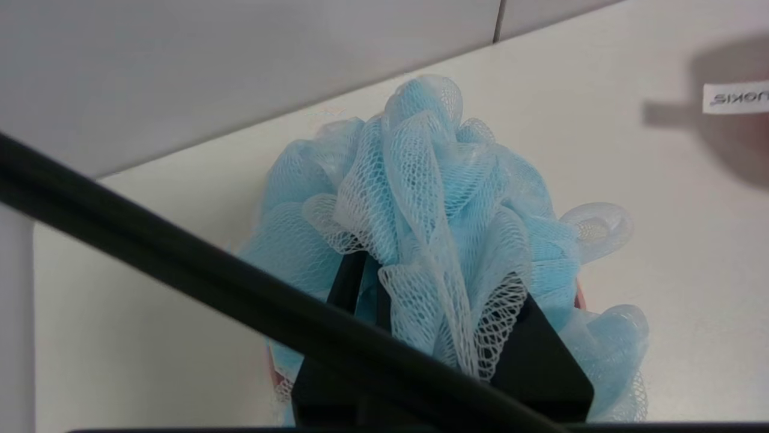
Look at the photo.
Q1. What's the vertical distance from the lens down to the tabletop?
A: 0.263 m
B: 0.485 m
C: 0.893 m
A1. A

